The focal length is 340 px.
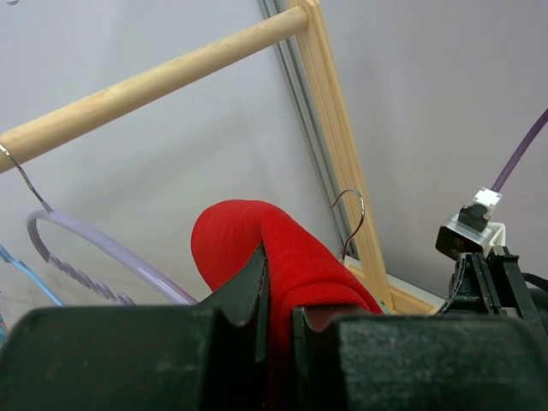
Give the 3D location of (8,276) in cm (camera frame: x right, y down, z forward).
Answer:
(-40.1, 10.4, 49.1)

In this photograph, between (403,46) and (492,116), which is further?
(403,46)

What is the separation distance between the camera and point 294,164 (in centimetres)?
74.5

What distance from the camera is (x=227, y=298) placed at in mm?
83

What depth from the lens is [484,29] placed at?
393 millimetres

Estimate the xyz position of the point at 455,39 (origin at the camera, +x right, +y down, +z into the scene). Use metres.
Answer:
(0.227, -0.213, 0.424)

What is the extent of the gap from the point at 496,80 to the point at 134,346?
0.506 metres

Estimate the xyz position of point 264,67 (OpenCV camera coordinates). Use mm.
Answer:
(-28, -269, 647)

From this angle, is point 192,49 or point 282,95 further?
point 282,95

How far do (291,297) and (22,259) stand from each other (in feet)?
1.874

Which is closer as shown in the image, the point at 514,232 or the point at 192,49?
the point at 514,232

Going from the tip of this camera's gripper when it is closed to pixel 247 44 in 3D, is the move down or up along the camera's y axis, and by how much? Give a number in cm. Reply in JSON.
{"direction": "up", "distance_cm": 19.7}

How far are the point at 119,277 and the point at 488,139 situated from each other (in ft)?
2.058

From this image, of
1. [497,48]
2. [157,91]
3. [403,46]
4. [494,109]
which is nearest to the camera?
[157,91]

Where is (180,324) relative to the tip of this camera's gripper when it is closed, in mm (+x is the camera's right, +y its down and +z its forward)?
(-11, -7, -116)

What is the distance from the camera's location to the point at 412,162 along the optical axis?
593 millimetres

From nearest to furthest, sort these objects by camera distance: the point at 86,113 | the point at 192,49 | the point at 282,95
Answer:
the point at 86,113, the point at 192,49, the point at 282,95

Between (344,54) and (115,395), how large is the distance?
2.050 ft

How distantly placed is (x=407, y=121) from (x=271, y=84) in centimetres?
27.4

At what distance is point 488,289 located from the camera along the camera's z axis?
0.817 feet

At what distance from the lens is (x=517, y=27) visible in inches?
14.48

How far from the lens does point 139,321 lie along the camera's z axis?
3.4 cm

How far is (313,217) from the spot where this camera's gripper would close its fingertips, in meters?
0.673

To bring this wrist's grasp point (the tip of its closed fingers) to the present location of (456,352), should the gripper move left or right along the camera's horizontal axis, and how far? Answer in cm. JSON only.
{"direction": "right", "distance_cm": 1.6}

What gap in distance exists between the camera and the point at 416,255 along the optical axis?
71.8 cm

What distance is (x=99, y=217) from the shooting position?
546 millimetres

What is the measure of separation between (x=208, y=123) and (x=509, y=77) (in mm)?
459
